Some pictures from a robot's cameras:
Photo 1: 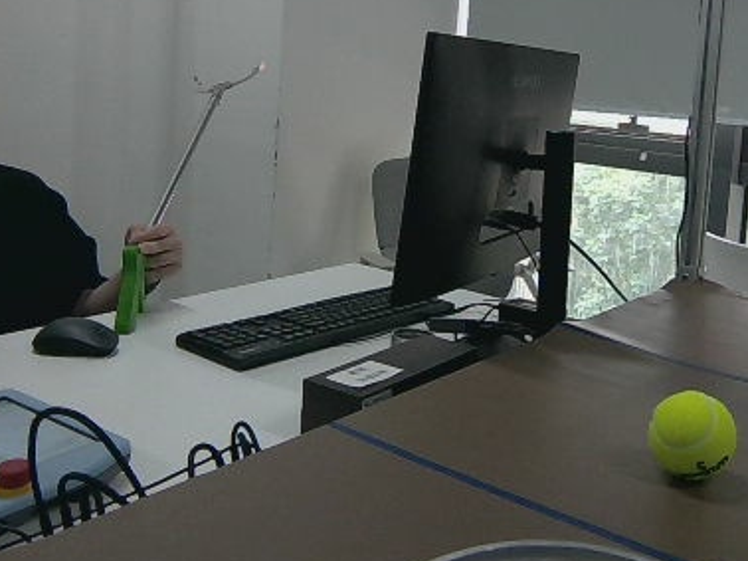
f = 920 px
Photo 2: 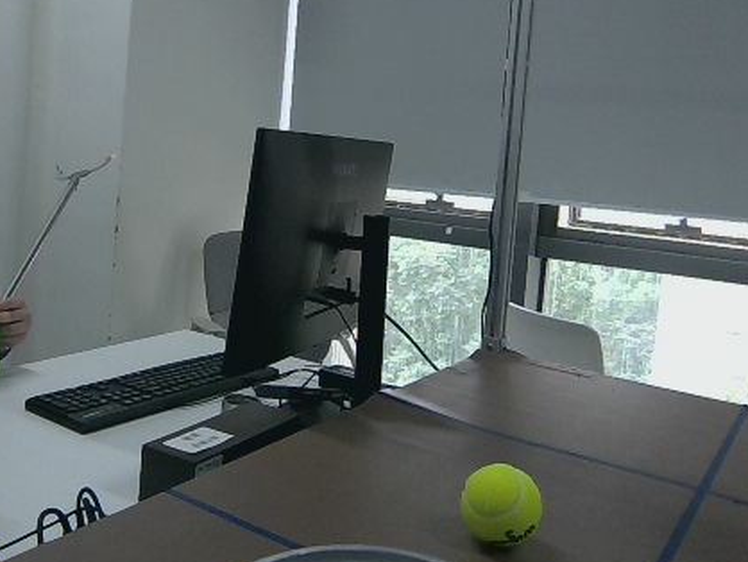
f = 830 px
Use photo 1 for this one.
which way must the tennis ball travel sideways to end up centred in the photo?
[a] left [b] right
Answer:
a
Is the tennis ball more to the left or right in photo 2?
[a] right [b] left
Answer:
a
